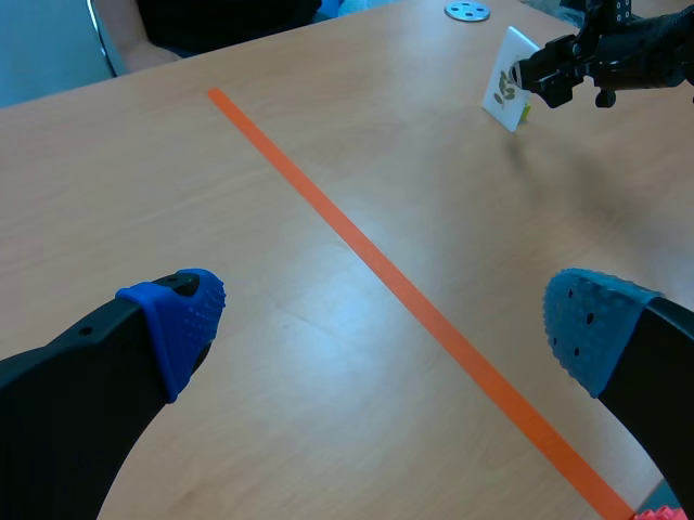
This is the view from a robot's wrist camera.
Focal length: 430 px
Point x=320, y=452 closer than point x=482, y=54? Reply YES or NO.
YES
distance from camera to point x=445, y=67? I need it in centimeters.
59.1 cm
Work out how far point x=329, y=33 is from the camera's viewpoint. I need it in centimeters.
63.9 cm
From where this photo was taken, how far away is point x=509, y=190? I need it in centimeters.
44.3 cm
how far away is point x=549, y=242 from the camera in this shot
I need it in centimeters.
40.1 cm
